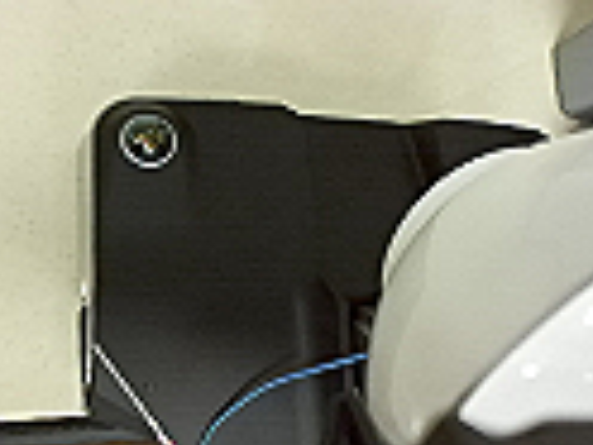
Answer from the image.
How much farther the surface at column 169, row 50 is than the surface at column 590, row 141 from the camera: 55.4 cm.
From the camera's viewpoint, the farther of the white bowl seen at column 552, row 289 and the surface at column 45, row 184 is the surface at column 45, row 184.
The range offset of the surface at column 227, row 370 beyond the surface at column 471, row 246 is 21.6 cm.
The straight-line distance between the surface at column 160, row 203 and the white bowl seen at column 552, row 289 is 36.3 cm.
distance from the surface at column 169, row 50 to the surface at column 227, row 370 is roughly 57.5 cm
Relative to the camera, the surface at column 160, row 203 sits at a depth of 43.2 cm.
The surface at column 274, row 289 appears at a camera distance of 43.5 cm.
